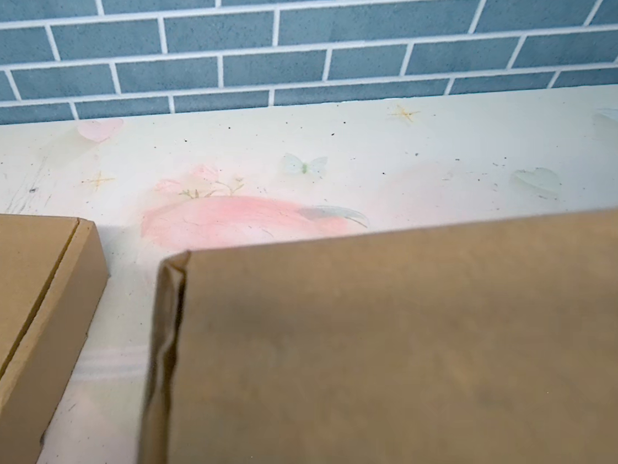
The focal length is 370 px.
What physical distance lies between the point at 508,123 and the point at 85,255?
0.429 m

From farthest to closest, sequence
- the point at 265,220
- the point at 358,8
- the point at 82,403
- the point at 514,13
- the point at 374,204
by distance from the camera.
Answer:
the point at 514,13
the point at 358,8
the point at 374,204
the point at 265,220
the point at 82,403

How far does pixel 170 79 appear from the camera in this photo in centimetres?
42.2

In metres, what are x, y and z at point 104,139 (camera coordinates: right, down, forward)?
(-0.222, -0.094, 0.361)

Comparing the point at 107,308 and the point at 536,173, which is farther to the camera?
the point at 536,173

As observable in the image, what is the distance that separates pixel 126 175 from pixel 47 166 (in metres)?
0.088

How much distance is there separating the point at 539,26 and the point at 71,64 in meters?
0.533

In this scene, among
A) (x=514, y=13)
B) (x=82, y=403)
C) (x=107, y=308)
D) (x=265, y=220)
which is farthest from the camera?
(x=514, y=13)

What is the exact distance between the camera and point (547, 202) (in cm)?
36.4

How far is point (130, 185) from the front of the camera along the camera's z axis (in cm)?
31.5

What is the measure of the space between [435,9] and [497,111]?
12.3 centimetres

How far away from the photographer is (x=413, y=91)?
1.688 feet

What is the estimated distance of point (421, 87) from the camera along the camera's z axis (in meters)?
0.513

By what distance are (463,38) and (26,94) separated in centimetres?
52.0

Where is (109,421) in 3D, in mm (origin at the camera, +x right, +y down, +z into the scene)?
(-107, 97, 180)

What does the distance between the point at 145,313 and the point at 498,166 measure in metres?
0.335

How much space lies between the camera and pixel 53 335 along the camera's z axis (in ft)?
0.550

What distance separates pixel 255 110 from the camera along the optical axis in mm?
429

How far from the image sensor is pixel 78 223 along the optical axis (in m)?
0.204

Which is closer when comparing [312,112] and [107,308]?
[107,308]

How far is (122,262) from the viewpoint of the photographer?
0.833 ft

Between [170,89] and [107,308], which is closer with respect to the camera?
[107,308]

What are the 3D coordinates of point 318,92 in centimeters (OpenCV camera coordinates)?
(0.6, -16.1, 48.4)
